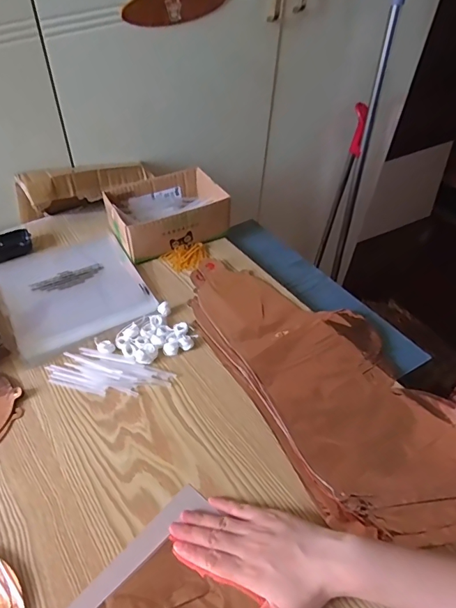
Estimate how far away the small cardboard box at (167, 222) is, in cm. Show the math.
Edges: (111, 231), (228, 193)
Physical size ≈ 20.8 cm
Size in pixels = √((228 - 111)² + (231 - 193)²) = 123 px
Focal length ≈ 420 px
Distance from the camera = focal length × physical size / size in pixels = 420 × 20.8 / 123 = 71.0 cm
